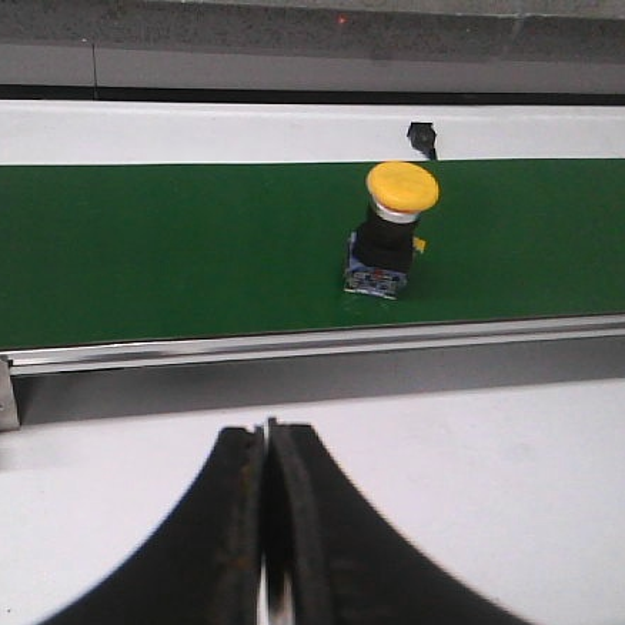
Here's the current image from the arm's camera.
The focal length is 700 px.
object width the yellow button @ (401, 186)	3.8 centimeters
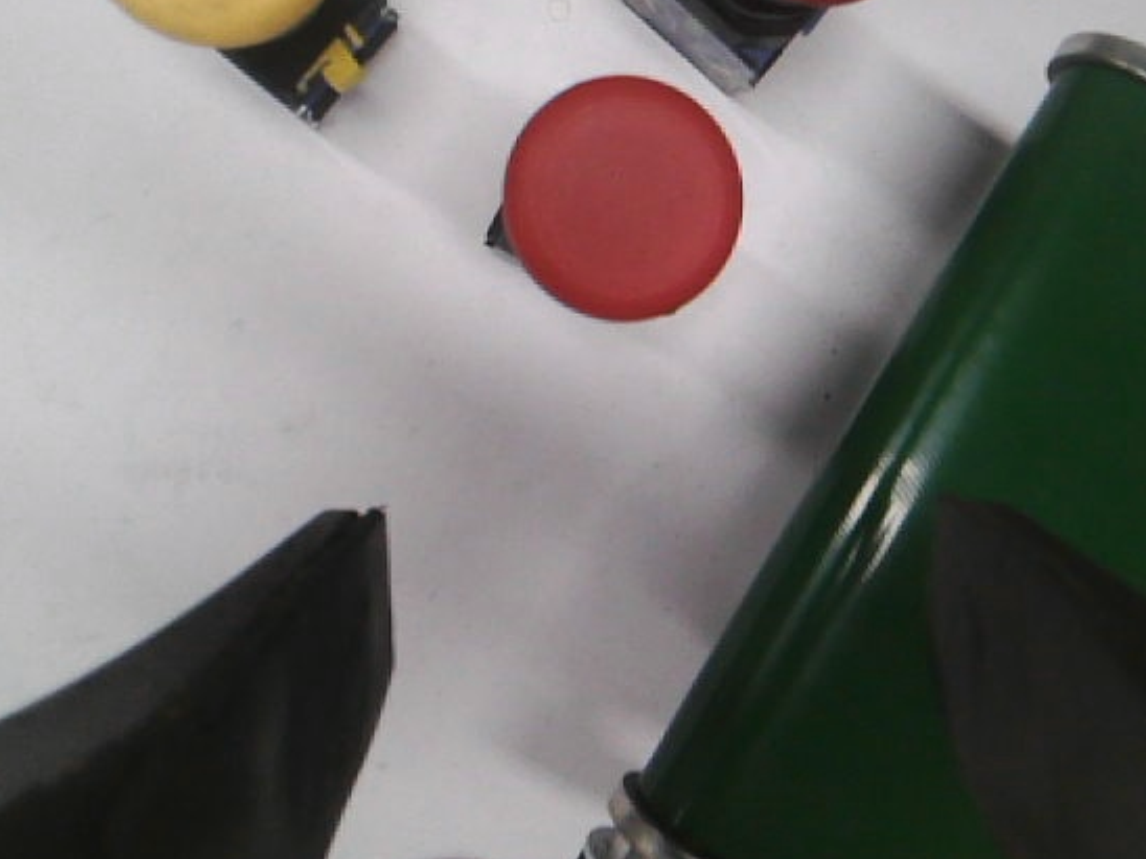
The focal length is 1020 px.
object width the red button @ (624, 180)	3.8 centimeters
